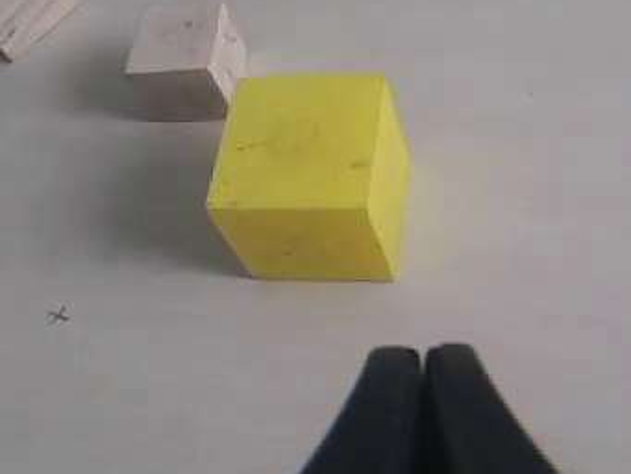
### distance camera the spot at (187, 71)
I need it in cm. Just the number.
39.9

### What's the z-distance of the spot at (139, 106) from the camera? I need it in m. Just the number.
0.447

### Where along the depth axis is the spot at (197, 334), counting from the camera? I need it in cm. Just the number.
37.9

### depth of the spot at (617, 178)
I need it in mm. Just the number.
364

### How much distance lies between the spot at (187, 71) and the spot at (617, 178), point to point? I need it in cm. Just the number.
18.8

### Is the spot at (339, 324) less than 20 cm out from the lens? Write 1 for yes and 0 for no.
0

